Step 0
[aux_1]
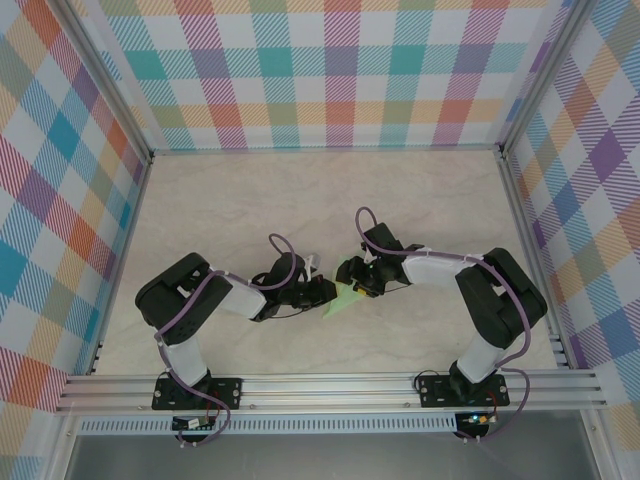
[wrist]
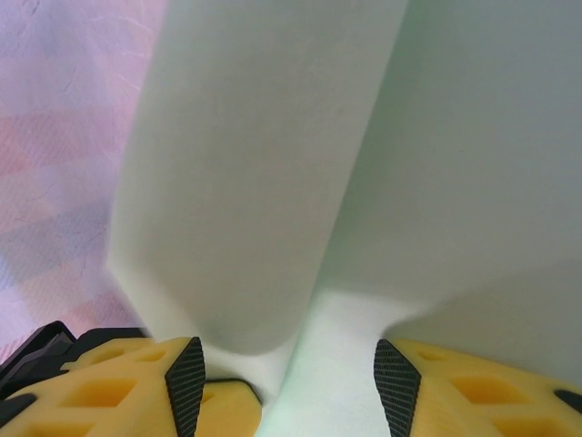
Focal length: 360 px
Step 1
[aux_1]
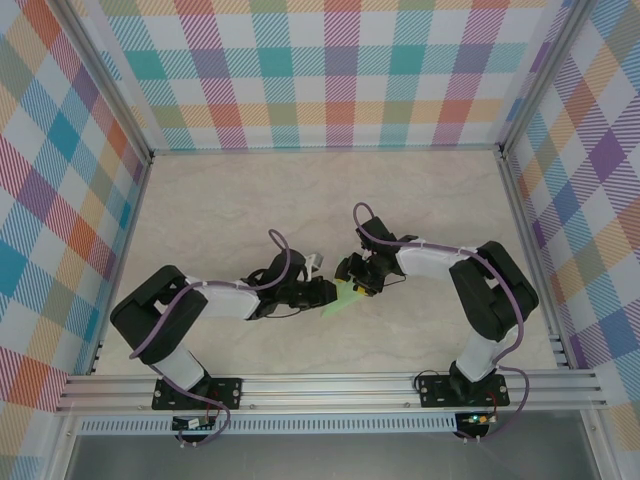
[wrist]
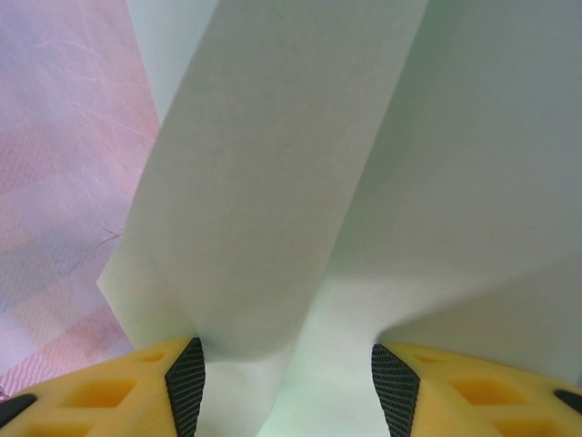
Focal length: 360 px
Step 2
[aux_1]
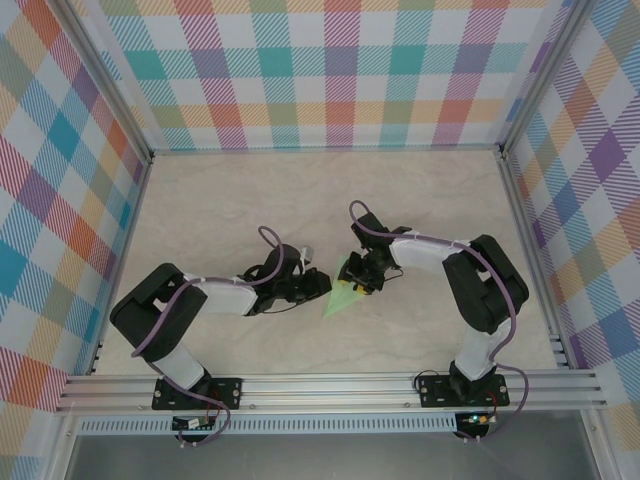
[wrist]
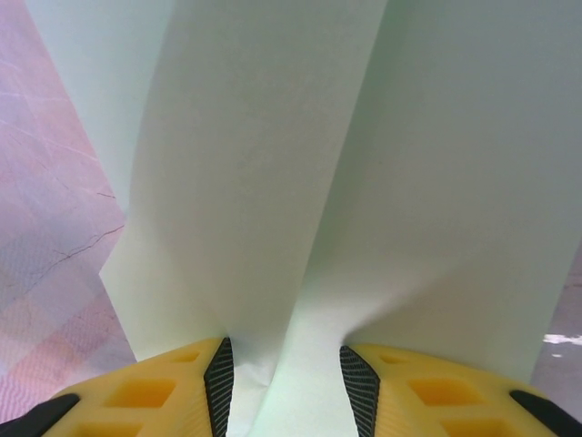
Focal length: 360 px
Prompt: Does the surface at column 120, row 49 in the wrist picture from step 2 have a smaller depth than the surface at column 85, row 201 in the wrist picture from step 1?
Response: yes

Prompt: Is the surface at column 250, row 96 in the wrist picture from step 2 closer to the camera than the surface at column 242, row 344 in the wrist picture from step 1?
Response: yes

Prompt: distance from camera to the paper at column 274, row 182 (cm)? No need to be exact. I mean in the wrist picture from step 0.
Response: approx. 8cm

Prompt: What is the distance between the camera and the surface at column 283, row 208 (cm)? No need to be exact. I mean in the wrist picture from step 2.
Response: approx. 7cm

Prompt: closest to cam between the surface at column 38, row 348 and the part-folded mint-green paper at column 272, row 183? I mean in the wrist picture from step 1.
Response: the part-folded mint-green paper at column 272, row 183

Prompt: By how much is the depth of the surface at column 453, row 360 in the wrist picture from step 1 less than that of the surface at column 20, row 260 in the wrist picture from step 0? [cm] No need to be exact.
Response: 19cm

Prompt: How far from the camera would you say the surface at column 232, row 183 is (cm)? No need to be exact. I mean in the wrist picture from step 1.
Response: approx. 7cm

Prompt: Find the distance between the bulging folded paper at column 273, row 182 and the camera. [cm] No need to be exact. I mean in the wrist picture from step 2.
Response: approx. 7cm

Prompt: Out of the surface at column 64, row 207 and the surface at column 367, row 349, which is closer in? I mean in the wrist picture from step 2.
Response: the surface at column 367, row 349

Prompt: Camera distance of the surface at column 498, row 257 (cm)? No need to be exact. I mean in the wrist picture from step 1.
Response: approx. 6cm

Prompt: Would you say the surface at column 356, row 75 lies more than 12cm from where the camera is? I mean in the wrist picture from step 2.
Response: no

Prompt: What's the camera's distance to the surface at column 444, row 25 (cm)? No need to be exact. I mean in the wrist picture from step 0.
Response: approx. 6cm

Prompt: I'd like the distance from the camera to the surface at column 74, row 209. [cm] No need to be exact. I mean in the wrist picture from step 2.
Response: approx. 11cm

